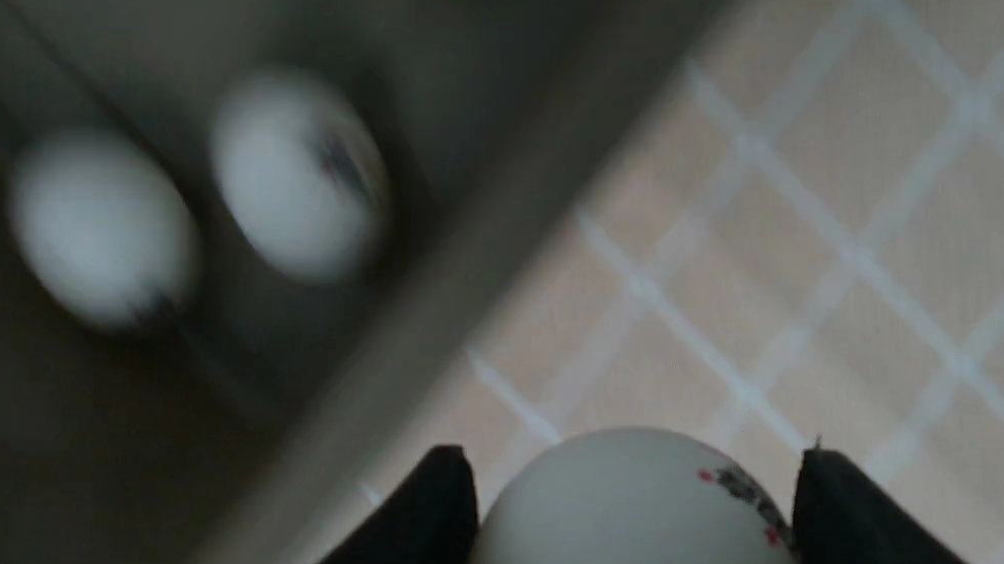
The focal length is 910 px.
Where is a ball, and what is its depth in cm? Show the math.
Location: (637, 550)
Endpoints: (478, 535), (791, 535)
Size in pixels = 791 - 478 = 313 px
Physical size ≈ 3.2 cm
Depth = focal length × physical size / size in pixels = 910 × 3.2 / 313 = 9.3 cm
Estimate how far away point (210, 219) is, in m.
0.247
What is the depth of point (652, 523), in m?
0.087
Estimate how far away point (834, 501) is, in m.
0.100
